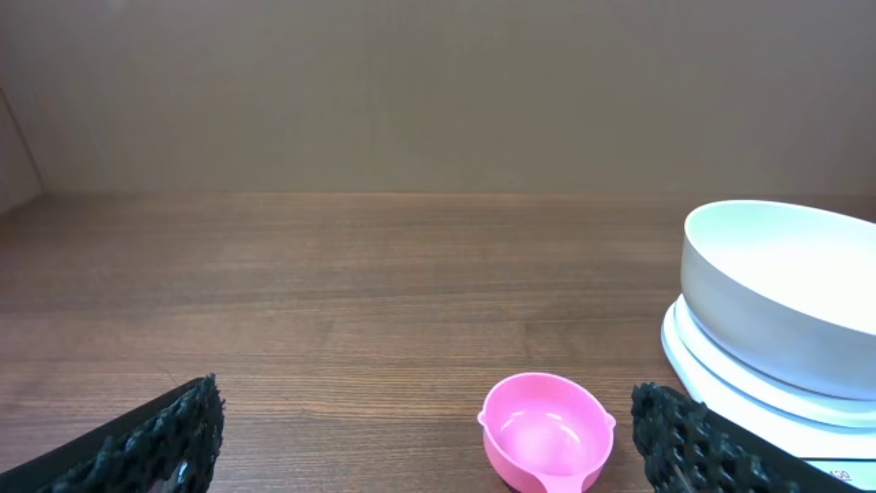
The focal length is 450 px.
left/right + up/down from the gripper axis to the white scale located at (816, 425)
Right: 0.227 metres, down: 0.139 metres
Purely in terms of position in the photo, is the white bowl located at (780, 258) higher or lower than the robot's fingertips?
Higher
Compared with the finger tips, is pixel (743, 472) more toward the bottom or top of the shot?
Bottom
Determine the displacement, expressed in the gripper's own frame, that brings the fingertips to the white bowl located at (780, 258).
Right: 0.273 metres, down: 0.089 metres, forward: 0.241 metres
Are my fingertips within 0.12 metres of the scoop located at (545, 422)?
No
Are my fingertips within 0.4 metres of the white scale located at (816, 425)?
Yes
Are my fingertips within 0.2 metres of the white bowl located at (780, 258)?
No
